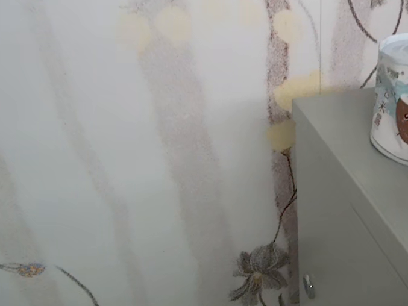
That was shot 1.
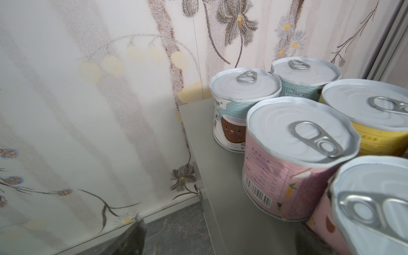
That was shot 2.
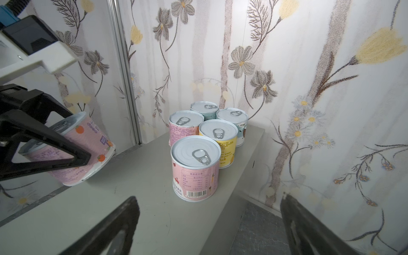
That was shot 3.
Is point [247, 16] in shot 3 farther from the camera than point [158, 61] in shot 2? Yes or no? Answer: yes
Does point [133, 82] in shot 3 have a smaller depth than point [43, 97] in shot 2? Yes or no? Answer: no
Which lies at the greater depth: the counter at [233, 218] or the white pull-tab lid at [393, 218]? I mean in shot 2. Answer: the counter
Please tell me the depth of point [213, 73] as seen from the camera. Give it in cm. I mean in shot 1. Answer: 45.0 centimetres
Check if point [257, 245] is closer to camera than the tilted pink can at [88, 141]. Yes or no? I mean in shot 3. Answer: no
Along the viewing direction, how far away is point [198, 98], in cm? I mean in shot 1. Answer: 45.8 centimetres
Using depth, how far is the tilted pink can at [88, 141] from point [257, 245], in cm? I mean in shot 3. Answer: 55.8 centimetres
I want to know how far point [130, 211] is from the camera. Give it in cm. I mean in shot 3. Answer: 8.7 centimetres
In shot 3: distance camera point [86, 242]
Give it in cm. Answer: 6.1 centimetres
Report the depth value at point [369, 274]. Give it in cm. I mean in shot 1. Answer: 23.2 centimetres
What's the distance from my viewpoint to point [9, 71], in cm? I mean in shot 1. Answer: 42.3 centimetres
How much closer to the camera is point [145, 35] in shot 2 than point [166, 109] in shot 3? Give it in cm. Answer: 44.2 centimetres
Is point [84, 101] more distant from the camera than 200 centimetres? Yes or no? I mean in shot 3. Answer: no
